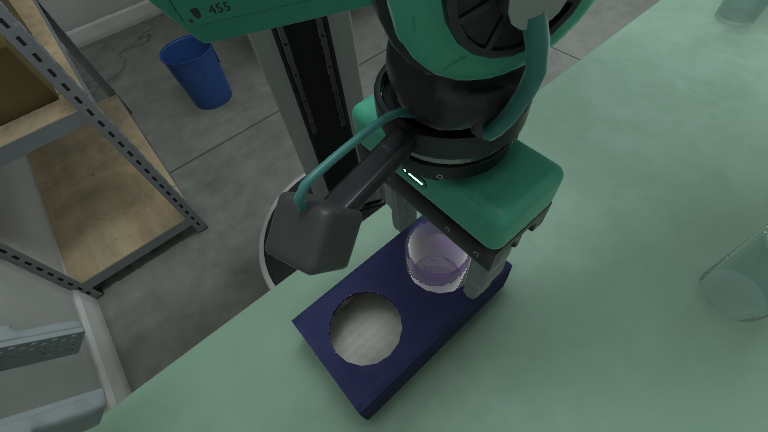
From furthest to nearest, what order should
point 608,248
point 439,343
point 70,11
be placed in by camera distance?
point 70,11
point 608,248
point 439,343

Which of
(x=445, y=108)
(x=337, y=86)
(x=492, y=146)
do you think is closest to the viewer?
(x=445, y=108)

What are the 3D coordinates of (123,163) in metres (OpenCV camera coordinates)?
(-1.094, -0.220, 1.502)

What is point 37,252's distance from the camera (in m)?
1.167

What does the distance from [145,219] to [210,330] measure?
0.504 metres

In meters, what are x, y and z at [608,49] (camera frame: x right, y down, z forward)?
(0.330, -0.245, 0.526)

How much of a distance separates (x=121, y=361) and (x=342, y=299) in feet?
4.025

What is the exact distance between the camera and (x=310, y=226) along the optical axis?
0.387 ft

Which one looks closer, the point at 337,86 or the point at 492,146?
the point at 492,146

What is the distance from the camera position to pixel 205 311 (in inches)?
47.62

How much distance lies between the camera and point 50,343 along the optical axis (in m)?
0.200

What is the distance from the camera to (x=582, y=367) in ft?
0.971

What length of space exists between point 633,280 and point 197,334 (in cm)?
122.9

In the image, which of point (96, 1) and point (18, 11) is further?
point (96, 1)

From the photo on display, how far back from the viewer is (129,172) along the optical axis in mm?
1469

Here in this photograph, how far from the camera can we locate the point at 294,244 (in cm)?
12.1

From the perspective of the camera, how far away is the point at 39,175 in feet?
4.941

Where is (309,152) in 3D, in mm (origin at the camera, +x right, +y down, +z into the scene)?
(-173, -147, 830)

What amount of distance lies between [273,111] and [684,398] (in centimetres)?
180.0

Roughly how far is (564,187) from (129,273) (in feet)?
4.870

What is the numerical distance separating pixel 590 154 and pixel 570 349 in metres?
0.234

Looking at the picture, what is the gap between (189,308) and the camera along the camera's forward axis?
1.221 metres
